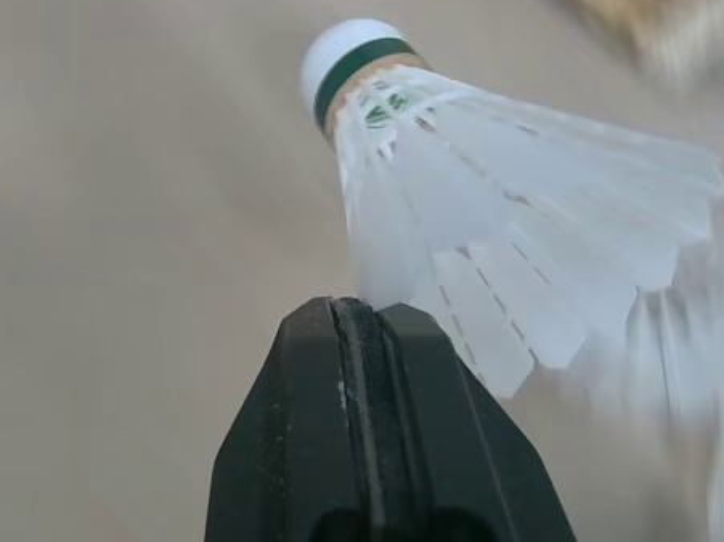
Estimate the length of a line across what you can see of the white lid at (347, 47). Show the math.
Physical size: about 2.1 cm
Edge pixels: (301, 85), (379, 22)
Size in the image = sqrt((379 - 301)^2 + (85 - 22)^2) = 100 px
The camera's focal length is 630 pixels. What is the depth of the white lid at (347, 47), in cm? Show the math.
Depth = focal length * physical size / size in the image = 630 * 2.1 / 100 = 13.2 cm
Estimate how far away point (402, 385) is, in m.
0.068
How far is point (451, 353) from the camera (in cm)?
7.3
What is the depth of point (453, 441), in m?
0.061
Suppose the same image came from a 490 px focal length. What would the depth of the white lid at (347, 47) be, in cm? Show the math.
Depth = focal length * physical size / size in the image = 490 * 2.1 / 100 = 10.3 cm
